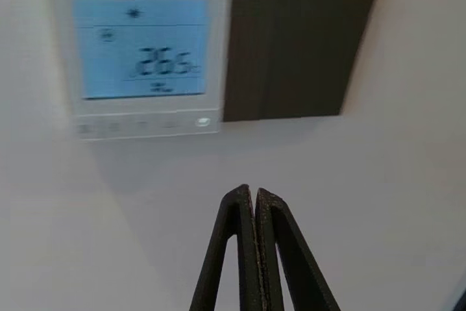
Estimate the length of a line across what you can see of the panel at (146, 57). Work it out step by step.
Physical size ≈ 8.3 cm
Opposite edges: (61, 57), (225, 57)
Apparent size = 225 − 61 = 164 px
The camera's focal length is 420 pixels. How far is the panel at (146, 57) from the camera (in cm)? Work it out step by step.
Depth = focal length × physical size / apparent size = 420 × 8.3 / 164 = 21.3 cm
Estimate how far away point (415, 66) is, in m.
0.280
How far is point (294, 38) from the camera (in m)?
0.233
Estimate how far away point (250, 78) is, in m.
0.243
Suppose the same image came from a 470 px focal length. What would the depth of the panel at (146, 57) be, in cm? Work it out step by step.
Depth = focal length × physical size / apparent size = 470 × 8.3 / 164 = 23.8 cm
